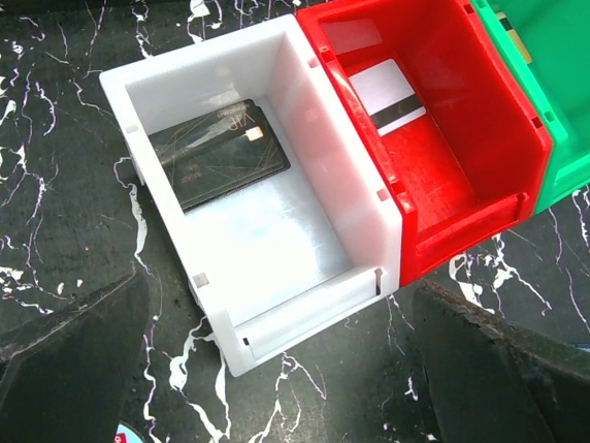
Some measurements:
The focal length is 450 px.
Would lifting the red bin at (451, 129) straight up in the picture leave it on the right side of the image? Answer: yes
Turn this photo upside down. Is the black card at (220, 153) then to the left or right of the gripper? Answer: right
